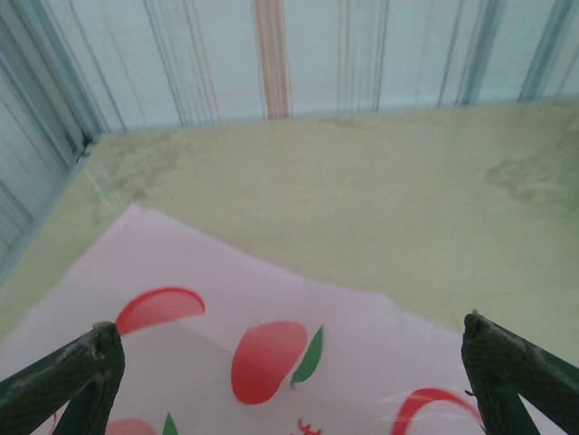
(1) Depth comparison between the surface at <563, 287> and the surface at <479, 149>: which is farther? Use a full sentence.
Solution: Between the surface at <563, 287> and the surface at <479, 149>, the one lying at greater depth is the surface at <479, 149>.
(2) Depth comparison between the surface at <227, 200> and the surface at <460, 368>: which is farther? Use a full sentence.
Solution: Between the surface at <227, 200> and the surface at <460, 368>, the one lying at greater depth is the surface at <227, 200>.
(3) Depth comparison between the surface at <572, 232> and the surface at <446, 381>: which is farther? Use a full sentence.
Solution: Between the surface at <572, 232> and the surface at <446, 381>, the one lying at greater depth is the surface at <572, 232>.
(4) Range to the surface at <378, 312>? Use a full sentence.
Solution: The distance from the camera to the surface at <378, 312> is 256mm.
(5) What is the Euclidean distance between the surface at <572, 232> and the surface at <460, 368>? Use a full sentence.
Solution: The straight-line distance between the surface at <572, 232> and the surface at <460, 368> is 169mm.
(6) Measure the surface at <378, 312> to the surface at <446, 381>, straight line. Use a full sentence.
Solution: The distance separating the surface at <378, 312> and the surface at <446, 381> is roughly 60mm.
